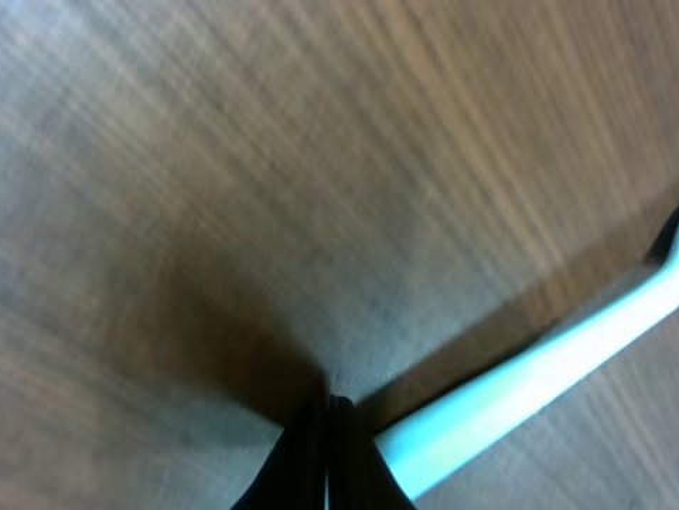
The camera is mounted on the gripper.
- How far from the camera would you say pixel (553,309) is?
- 4.5 inches from the camera.
- How far away does pixel (352,194) sit from the point where this was shot?
- 3.4 inches from the camera.
- Could you estimate how much farther pixel (535,388) is from the camera than pixel (91,123)?
- My estimate is 2.0 inches.
- How far is pixel (360,444) located from pixel (514,282)?
- Roughly 2.3 inches in a straight line.
